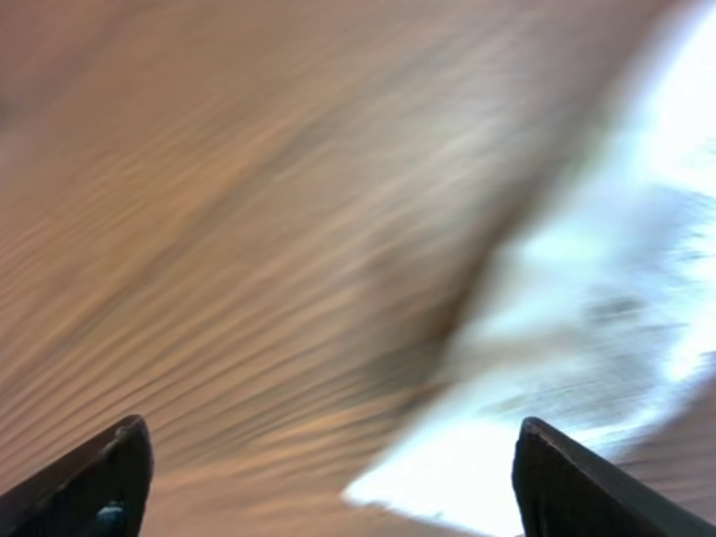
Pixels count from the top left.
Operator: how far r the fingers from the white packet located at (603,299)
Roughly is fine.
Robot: 13 cm
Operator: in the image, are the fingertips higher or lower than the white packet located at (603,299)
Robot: lower
